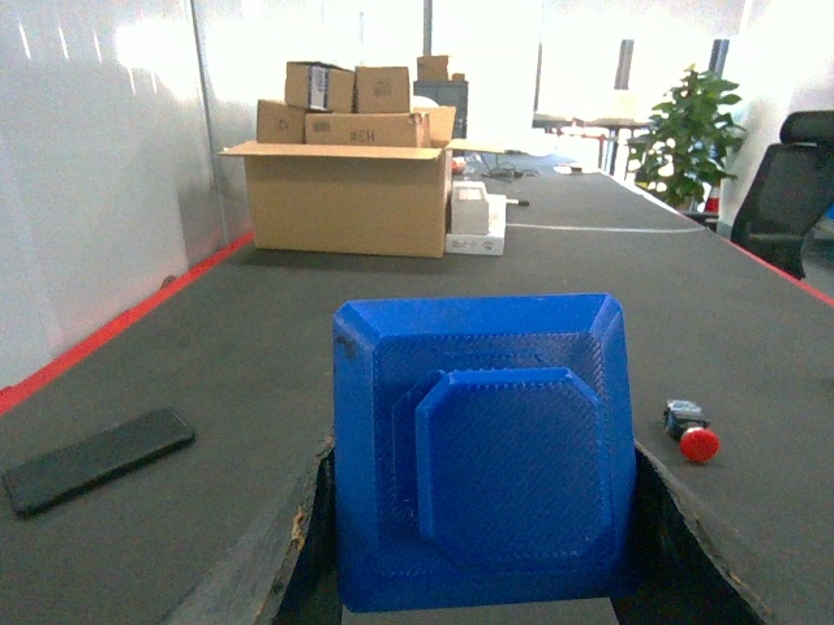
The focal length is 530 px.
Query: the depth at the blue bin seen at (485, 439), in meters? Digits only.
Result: 0.070
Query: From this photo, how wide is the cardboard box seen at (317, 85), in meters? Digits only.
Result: 0.095
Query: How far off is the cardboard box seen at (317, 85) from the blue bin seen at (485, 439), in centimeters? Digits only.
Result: 125.3
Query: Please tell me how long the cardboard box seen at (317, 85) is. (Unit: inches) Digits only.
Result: 6.1
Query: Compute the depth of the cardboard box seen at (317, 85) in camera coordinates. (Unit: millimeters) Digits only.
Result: 1168
